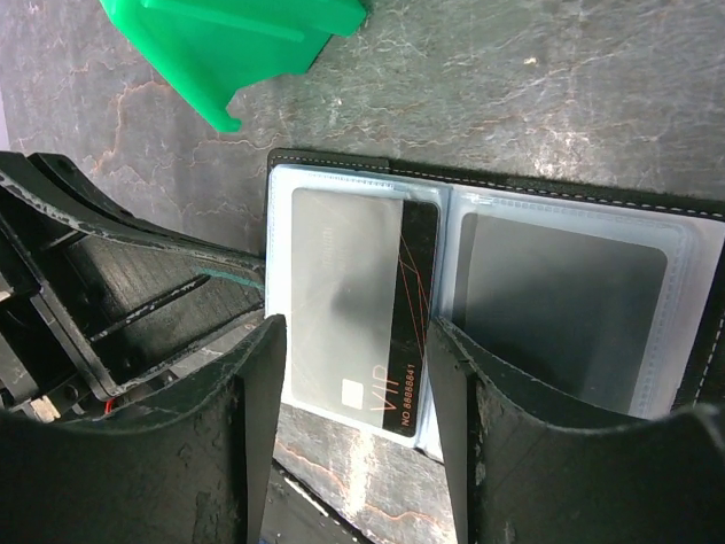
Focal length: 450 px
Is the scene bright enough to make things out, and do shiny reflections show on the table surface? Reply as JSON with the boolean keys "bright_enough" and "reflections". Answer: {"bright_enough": true, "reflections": true}
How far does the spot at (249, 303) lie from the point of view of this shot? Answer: 7.4 inches
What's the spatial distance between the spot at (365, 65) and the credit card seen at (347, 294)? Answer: 3.2 inches
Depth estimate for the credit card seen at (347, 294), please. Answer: 6.4 inches
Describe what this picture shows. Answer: Black gripper fingers are positioned over an open card holder with cards in clear sleeves, lying on a grey stone-patterned surface near a green plastic object and a black object.
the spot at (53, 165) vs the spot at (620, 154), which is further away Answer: the spot at (53, 165)
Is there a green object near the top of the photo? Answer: Yes, there is.
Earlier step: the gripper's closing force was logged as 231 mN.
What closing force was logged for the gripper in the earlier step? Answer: The logged closing force was 231 mN.
